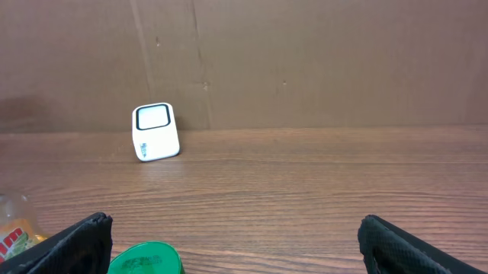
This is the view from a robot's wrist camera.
Between saying the green lid is on the photo's right and saying it is on the photo's left, which is accurate, the first or the second? the second
After releasing the bottle at x=20, y=234, which way in the camera image should the wrist move to get to the green lid, right or left? right
To centre the bottle at x=20, y=234, which direction would be productive to pan, left or right? left
